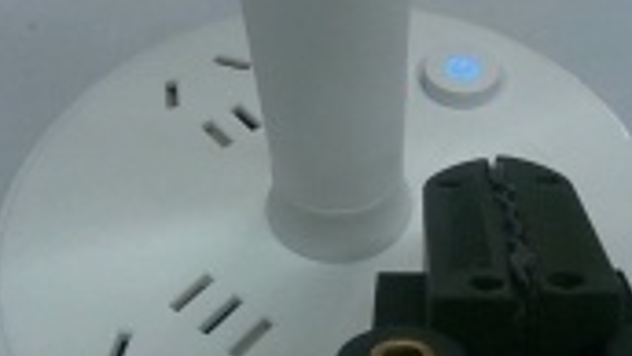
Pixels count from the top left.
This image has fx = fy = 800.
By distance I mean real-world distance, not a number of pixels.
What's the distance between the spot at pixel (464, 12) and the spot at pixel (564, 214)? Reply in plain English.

As the crow flies, the spot at pixel (464, 12) to the spot at pixel (564, 214) is 13.4 cm.

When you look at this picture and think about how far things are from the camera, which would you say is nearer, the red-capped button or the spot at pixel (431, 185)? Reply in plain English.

I can't see the red-capped button here.

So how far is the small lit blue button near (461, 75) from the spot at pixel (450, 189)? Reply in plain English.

Measured in 3D, the distance from the small lit blue button near (461, 75) to the spot at pixel (450, 189) is 5.7 cm.

